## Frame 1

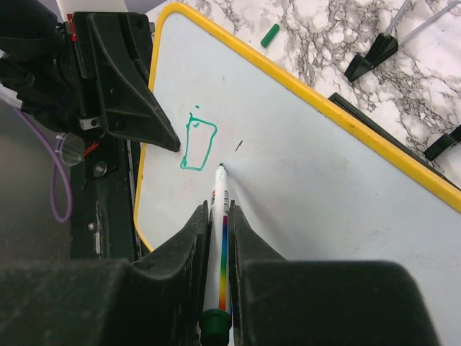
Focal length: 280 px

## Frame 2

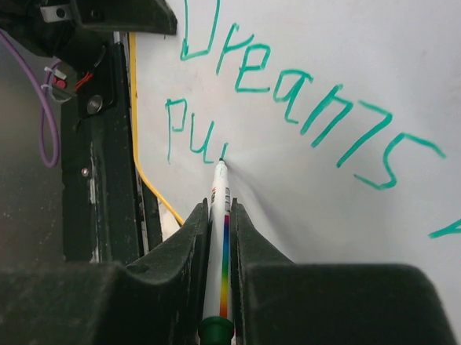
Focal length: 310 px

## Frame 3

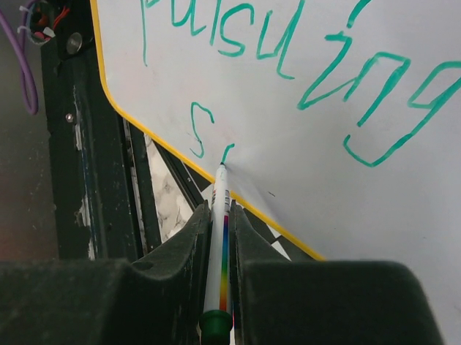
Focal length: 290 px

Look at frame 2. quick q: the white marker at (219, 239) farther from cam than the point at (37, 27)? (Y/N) N
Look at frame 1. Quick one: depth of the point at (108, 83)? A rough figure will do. Approx. 0.24 meters
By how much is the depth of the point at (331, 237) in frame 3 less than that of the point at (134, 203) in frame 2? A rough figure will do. 0.20 meters
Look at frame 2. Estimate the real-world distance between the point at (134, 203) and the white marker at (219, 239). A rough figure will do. Approx. 0.29 meters
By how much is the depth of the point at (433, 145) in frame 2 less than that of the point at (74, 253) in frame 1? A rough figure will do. 0.35 meters
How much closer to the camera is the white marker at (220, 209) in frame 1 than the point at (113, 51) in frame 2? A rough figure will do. 0.32 meters
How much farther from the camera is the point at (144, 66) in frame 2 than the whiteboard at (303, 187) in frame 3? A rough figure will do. 0.05 meters
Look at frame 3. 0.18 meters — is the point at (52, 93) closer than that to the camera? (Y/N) N
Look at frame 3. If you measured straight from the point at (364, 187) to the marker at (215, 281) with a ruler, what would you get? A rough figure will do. Approx. 0.10 meters
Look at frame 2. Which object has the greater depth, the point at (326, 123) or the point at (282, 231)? The point at (282, 231)
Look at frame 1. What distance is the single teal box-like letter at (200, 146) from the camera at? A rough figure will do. Approx. 0.21 meters
